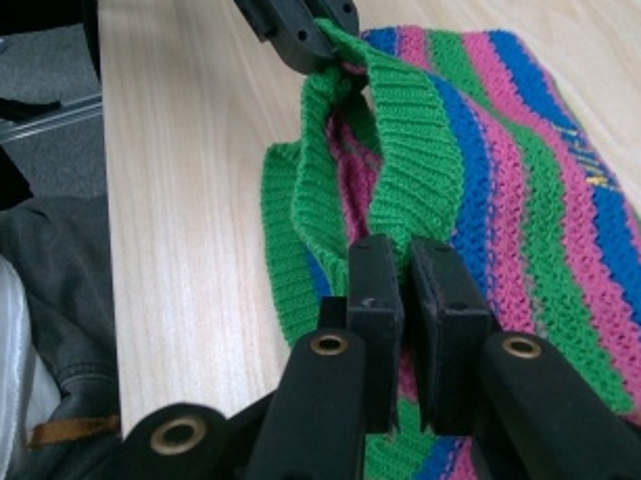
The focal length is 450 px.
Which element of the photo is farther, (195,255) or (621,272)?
(195,255)

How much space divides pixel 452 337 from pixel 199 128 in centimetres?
20.2

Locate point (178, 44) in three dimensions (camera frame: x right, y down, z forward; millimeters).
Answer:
(-85, -117, 277)

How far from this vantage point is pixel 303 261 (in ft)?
0.569

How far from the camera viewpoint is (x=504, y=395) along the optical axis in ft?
0.199

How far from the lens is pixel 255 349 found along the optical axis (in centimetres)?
17.8

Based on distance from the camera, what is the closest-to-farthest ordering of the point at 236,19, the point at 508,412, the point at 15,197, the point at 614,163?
the point at 508,412, the point at 614,163, the point at 236,19, the point at 15,197

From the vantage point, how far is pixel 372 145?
0.159 m

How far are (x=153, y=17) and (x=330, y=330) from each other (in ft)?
0.961

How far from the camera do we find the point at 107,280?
32.0cm

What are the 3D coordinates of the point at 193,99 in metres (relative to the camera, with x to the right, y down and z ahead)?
(-0.069, -0.077, 0.253)

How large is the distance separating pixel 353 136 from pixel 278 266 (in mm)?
56

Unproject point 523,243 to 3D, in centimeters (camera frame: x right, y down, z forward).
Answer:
(5.2, 0.1, 11.3)

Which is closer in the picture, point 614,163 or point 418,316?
point 418,316

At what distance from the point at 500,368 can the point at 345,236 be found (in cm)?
6.9

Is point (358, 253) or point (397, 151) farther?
point (397, 151)

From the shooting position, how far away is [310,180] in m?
0.130

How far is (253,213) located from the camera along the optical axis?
209 millimetres

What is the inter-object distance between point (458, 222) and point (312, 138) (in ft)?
0.173

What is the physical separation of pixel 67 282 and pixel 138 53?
0.527ft

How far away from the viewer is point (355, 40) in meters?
0.140

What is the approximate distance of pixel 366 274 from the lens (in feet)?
0.279

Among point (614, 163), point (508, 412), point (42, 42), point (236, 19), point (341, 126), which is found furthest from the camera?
point (42, 42)
